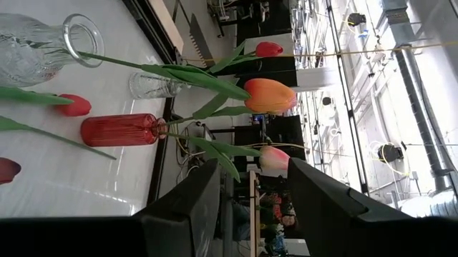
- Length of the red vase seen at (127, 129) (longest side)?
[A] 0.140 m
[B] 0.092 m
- A
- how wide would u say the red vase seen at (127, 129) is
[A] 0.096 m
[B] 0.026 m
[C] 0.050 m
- C
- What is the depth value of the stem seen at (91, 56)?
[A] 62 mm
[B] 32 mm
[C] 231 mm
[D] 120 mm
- C
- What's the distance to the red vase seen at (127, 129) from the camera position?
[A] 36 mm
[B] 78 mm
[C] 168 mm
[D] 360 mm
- D
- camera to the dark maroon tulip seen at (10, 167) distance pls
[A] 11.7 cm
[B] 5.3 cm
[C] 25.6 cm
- C
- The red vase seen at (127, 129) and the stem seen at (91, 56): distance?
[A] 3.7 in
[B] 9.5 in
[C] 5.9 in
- C
